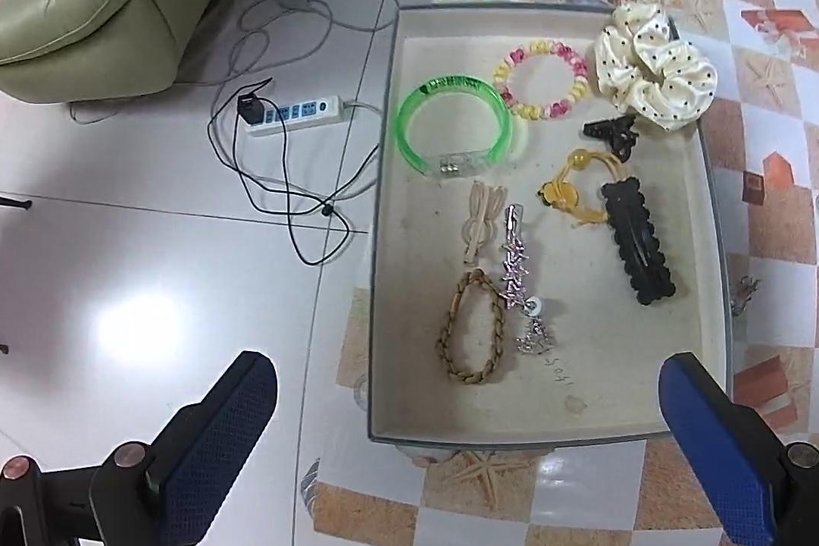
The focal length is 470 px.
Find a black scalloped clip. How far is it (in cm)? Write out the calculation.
Position in the image: (641, 252)
Endpoints: (617, 182), (657, 300)
Size in the image = √((657 - 617)² + (300 - 182)²) = 125 px
Actual size ≈ 7.9 cm
Depth = focal length · actual size / size in the image = 470 · 7.9 / 125 = 29.7 cm
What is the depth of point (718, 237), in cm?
26.2
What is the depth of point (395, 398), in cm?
25.9
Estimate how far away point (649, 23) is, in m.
0.274
